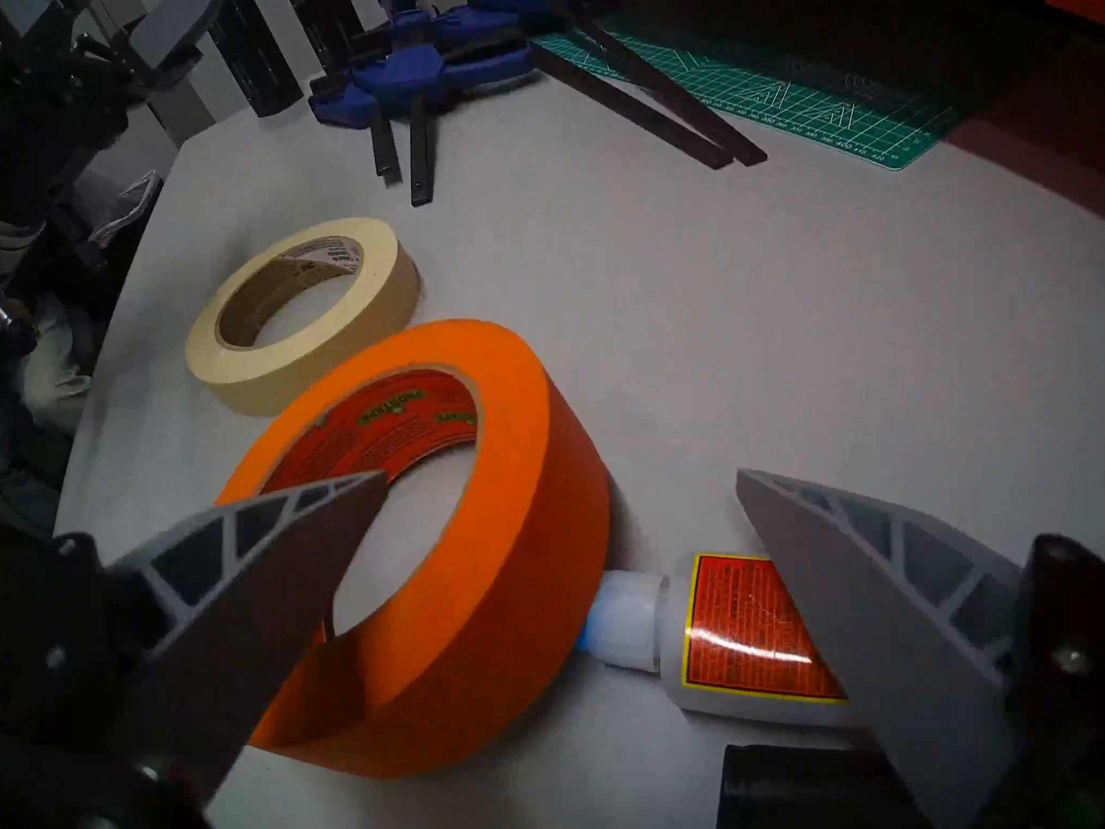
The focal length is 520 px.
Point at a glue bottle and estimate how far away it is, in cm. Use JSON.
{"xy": [716, 624], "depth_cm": 10.5}
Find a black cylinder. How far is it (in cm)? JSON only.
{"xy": [243, 39], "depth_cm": 53.9}
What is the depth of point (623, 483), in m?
0.159
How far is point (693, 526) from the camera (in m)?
0.144
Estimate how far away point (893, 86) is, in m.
0.280
